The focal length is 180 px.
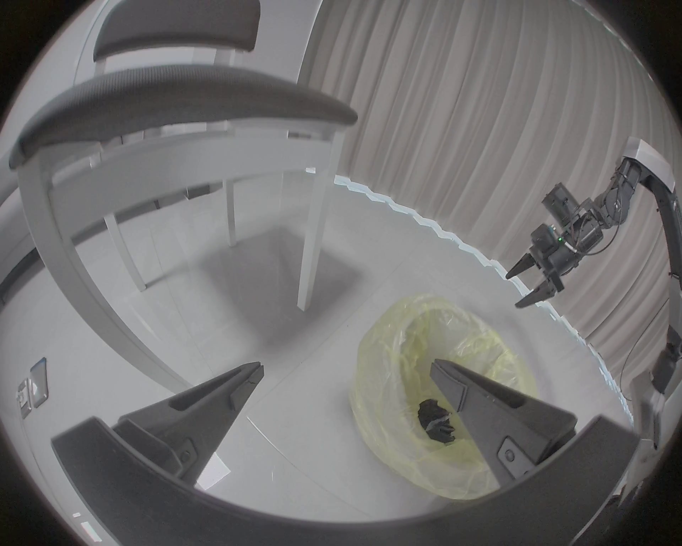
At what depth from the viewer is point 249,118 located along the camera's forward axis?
11.6cm

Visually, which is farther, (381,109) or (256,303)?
(381,109)

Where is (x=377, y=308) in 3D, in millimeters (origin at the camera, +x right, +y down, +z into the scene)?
(112, 107, 557)

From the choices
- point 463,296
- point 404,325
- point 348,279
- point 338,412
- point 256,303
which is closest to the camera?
point 404,325

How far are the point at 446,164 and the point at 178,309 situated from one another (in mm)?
1560

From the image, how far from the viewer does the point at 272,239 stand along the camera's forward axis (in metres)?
0.683

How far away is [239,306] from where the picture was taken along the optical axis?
43.9 cm

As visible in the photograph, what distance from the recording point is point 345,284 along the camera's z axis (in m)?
0.599

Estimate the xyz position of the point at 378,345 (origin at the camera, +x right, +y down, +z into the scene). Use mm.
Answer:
(43, 82, 201)

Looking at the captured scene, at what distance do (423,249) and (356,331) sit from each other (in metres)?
0.695

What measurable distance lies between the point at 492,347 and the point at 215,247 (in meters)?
0.802

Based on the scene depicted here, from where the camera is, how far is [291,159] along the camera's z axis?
0.642 ft

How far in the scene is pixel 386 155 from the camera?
125.1 cm

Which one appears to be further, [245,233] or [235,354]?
[245,233]

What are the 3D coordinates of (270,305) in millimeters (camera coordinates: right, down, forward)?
(-190, 84, 469)

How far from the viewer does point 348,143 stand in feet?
4.529

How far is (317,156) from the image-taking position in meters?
0.226

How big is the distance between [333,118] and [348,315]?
0.450 m

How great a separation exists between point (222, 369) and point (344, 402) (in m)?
0.265

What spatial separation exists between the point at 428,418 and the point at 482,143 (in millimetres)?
1448

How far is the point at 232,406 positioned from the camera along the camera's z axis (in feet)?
0.208

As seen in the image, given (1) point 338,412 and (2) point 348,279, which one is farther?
(2) point 348,279

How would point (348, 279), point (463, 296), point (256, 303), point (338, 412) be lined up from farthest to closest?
point (463, 296), point (348, 279), point (256, 303), point (338, 412)
